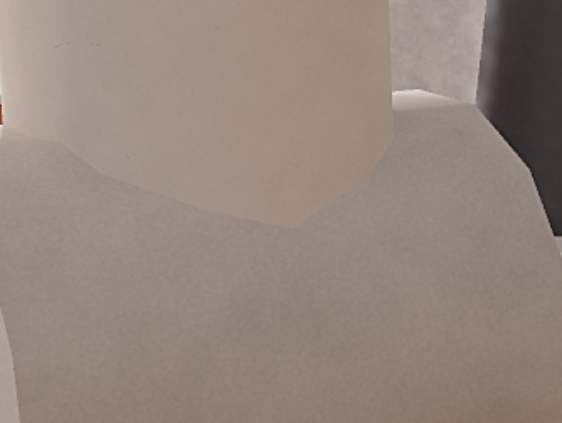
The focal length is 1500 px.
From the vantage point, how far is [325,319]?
256 millimetres

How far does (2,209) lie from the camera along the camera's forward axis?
0.806ft

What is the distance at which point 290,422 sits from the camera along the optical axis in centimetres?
25.3

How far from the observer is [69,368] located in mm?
236

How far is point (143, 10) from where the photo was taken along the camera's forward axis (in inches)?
9.95

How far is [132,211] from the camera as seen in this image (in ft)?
0.826

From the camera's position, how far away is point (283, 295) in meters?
0.254
